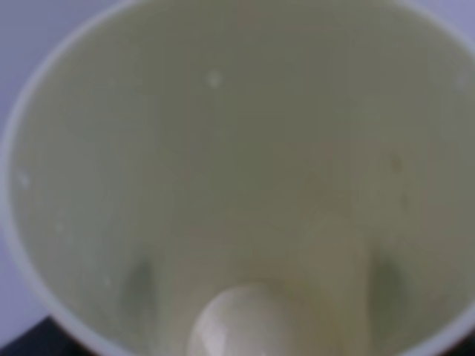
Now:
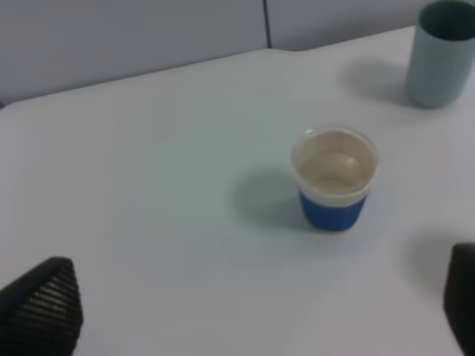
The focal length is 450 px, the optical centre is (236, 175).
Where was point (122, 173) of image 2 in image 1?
out of view
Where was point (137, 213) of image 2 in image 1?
out of view
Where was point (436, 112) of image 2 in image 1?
out of view
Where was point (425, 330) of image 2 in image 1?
out of view
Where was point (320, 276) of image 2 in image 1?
out of view
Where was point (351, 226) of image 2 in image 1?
out of view
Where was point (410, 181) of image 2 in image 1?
out of view
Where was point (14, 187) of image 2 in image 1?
out of view
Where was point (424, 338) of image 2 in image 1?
out of view
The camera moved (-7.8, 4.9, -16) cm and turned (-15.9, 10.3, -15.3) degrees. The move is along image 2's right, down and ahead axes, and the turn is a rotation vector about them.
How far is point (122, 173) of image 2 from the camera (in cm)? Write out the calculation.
Same point in image 1: out of view, so can't triangulate
Depth by eye ≈ 51.6 cm
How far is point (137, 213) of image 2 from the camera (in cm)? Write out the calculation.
Same point in image 1: out of view, so can't triangulate
Depth by eye ≈ 48.3 cm
